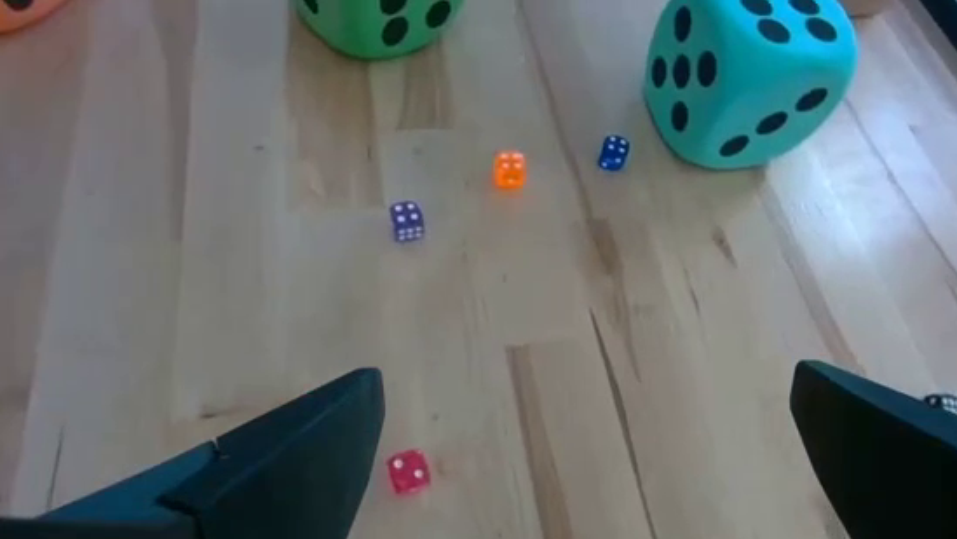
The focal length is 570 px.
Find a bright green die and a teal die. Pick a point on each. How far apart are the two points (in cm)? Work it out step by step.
Bright green die: at (379, 23), depth ~ 29.0 cm
Teal die: at (753, 47), depth ~ 26.3 cm
Gap in the image plane ~ 18.5 cm
Depth gap = 29.0 - 26.3 = 2.7 cm
Distance = sqrt(gap in the image plane**2 + depth gap**2) = sqrt(18.5**2 + 2.7**2) = 18.7 cm
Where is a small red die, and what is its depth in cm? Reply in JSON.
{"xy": [408, 471], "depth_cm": 21.0}
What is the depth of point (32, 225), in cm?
23.5
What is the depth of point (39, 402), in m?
0.206
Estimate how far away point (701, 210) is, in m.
0.314
